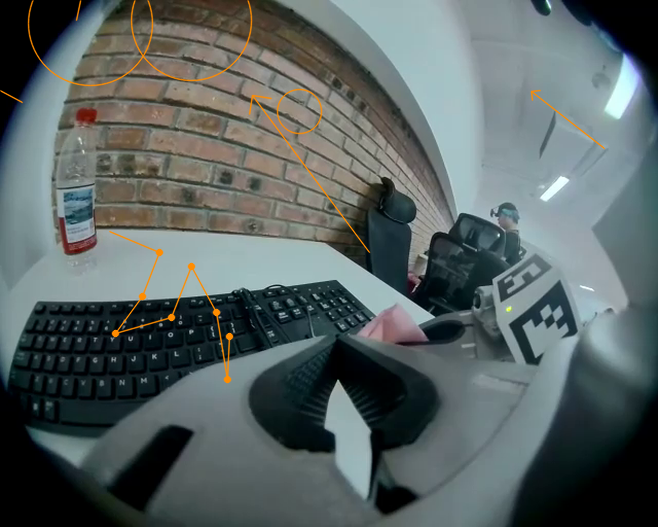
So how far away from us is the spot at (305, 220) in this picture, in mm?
537

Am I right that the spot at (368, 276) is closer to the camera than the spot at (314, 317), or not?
no

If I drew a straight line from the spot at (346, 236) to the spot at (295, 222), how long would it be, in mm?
279

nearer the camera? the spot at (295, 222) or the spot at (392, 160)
spot at (295, 222)

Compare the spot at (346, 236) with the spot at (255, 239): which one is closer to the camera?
spot at (255, 239)

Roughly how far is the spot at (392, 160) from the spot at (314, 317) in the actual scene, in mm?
816

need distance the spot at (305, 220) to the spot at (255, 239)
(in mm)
192

